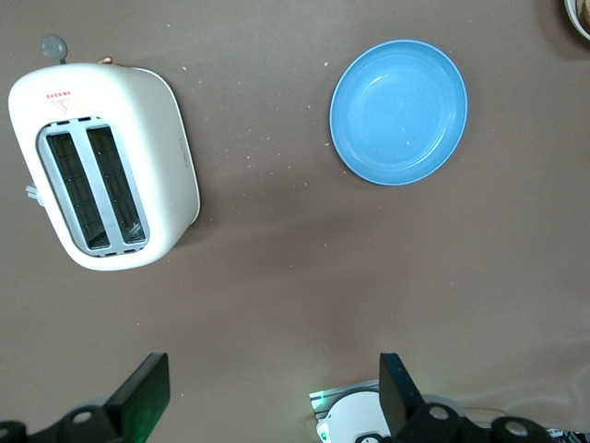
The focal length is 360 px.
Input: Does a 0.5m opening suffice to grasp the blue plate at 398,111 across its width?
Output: Yep
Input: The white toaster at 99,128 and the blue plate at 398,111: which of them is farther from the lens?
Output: The blue plate
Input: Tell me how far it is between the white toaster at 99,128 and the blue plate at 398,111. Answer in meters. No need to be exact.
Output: Roughly 0.39m
